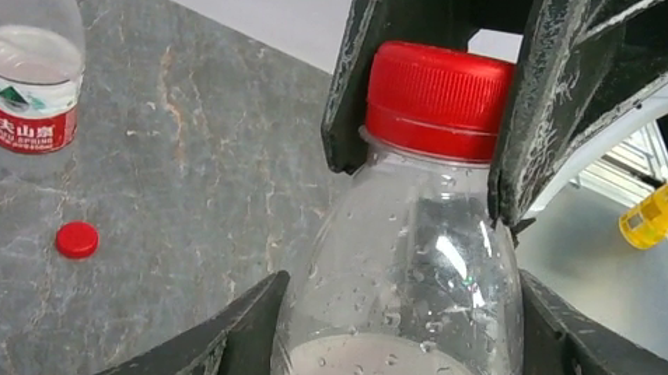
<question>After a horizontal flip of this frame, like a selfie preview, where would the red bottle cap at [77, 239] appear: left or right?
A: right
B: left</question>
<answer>A</answer>
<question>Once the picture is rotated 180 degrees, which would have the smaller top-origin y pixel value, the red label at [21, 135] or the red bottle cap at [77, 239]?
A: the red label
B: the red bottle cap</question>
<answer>B</answer>
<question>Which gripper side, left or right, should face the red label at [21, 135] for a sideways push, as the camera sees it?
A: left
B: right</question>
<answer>A</answer>
